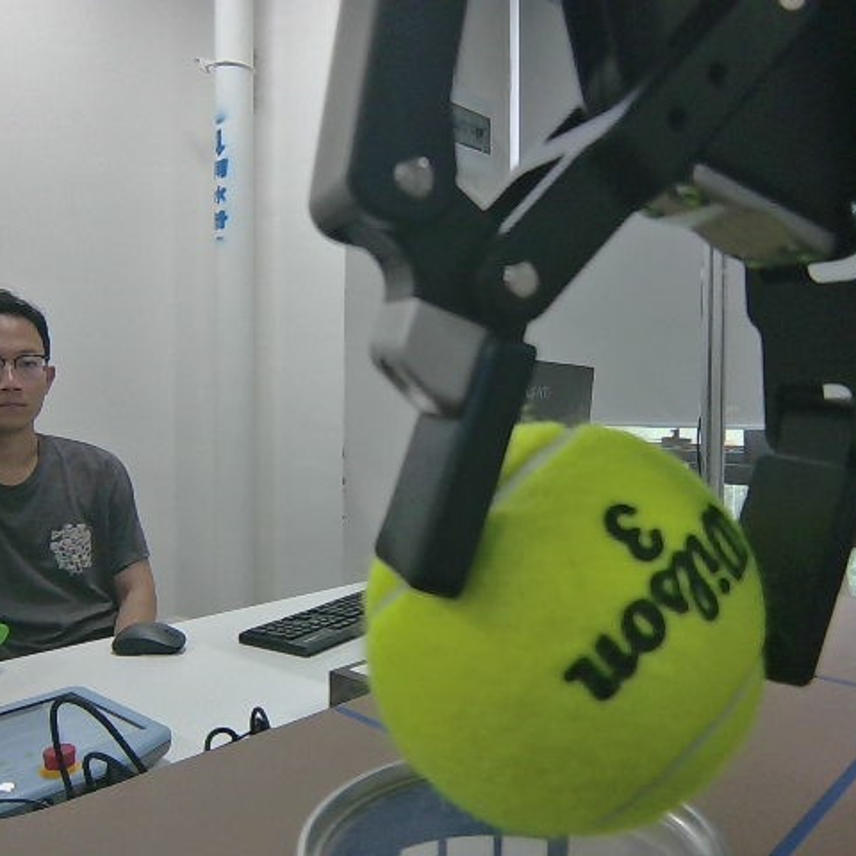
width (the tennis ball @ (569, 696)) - 6.3cm
